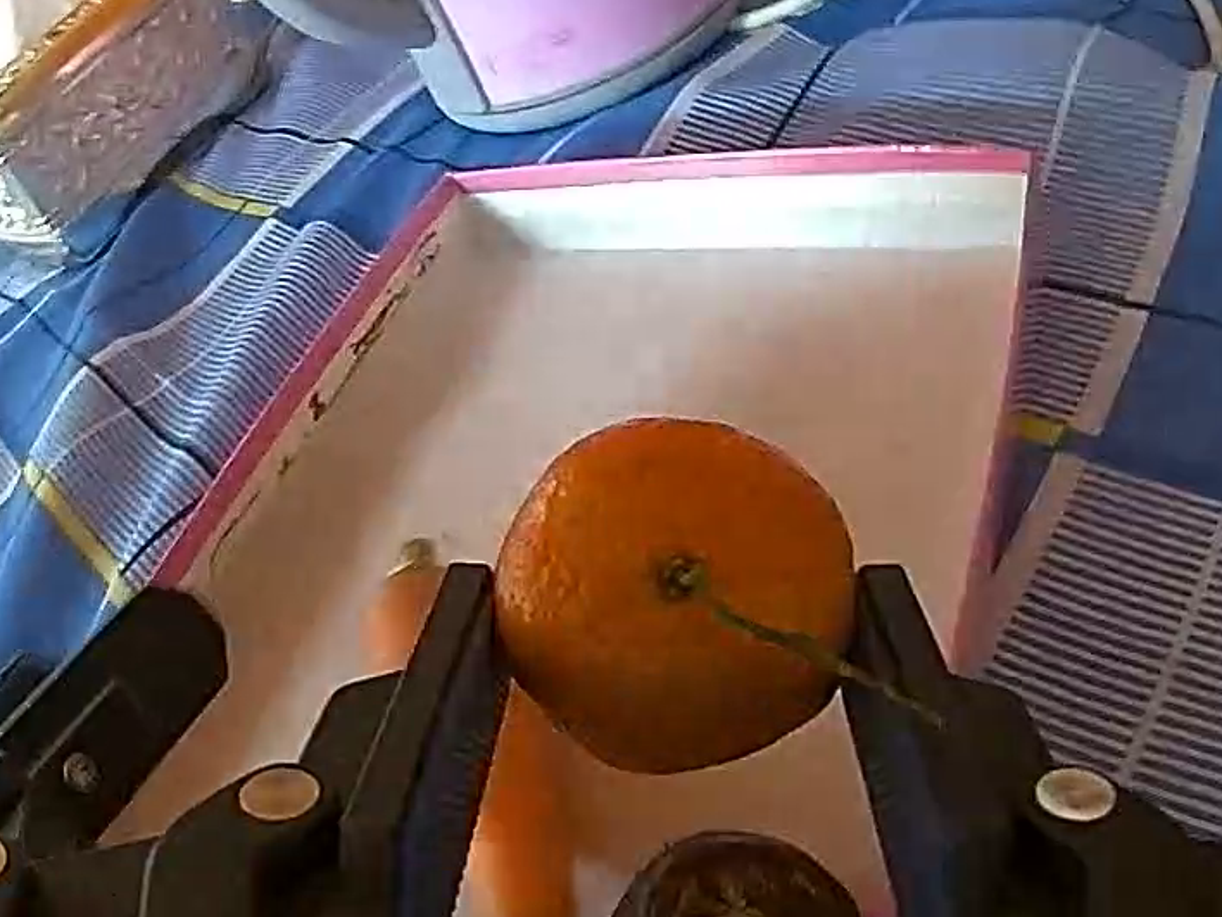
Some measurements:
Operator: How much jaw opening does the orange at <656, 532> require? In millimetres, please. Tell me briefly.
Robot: From the image, the width of the orange at <656, 532> is estimated at 39 mm.
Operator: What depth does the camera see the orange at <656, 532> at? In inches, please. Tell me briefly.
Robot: The orange at <656, 532> lies at roughly 4.3 in from the camera.
